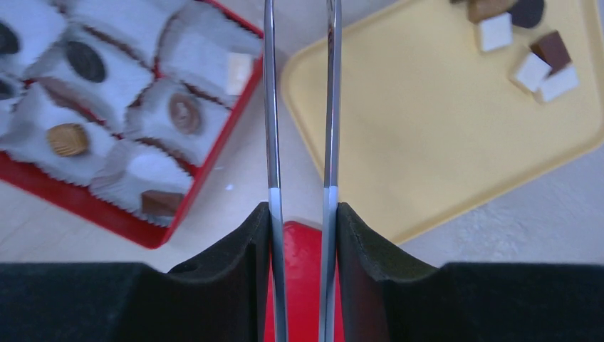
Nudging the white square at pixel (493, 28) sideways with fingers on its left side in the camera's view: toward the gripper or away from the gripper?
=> away from the gripper
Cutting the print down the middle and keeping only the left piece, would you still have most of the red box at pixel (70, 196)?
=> yes
